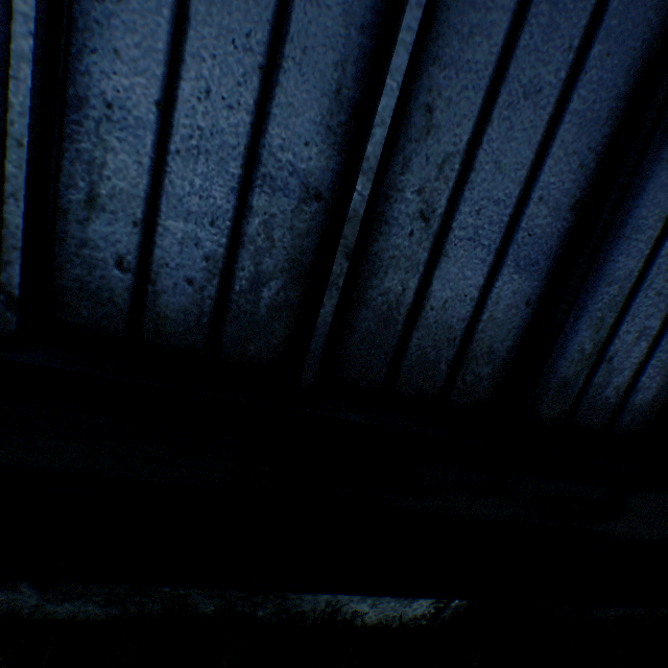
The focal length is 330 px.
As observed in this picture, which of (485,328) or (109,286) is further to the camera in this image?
(485,328)

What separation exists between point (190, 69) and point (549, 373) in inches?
106

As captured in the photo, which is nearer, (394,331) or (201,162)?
(201,162)

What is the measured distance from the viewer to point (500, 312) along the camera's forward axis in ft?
6.90

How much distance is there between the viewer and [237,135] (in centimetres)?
159

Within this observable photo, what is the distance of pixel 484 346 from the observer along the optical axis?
2156 millimetres

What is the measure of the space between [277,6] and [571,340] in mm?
2505

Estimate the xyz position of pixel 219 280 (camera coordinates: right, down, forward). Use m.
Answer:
(-0.61, -0.28, 1.77)

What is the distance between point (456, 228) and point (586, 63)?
1.04 metres

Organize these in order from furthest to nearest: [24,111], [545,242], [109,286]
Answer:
[545,242]
[109,286]
[24,111]

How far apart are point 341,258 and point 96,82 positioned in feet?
4.29

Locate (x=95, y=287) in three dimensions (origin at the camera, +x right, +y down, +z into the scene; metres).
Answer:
(-1.20, -0.23, 1.68)

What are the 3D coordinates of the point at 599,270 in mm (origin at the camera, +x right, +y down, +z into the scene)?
(1696, -403, 2133)

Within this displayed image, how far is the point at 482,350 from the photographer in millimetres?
2162

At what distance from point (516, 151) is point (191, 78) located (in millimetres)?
1677

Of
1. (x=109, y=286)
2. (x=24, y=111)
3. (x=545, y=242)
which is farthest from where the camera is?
(x=545, y=242)

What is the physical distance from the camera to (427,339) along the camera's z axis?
207cm

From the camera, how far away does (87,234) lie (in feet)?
5.28

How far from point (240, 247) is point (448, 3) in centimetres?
152

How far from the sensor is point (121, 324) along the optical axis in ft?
5.75

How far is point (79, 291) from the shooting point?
1676 millimetres

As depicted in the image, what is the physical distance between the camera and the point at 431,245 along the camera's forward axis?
191 centimetres

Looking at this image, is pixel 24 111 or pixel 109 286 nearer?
pixel 24 111
